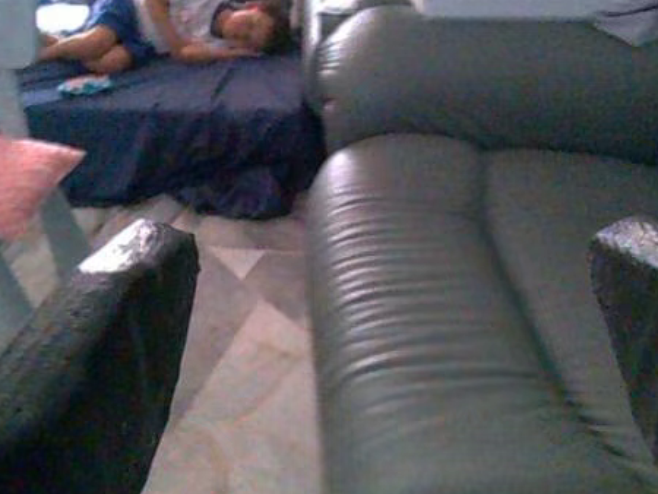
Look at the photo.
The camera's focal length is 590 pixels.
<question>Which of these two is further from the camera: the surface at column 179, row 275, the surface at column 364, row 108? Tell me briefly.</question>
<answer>It's the surface at column 364, row 108.</answer>
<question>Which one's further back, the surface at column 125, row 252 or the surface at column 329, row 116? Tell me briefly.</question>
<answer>I'd go with the surface at column 329, row 116.</answer>
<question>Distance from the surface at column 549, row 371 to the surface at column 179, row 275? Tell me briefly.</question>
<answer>Around 0.533 meters.</answer>
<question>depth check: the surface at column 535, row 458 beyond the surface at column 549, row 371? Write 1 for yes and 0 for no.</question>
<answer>0</answer>
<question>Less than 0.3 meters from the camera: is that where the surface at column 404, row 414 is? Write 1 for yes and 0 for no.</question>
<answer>0</answer>
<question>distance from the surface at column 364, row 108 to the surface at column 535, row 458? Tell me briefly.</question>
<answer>About 0.526 meters.</answer>
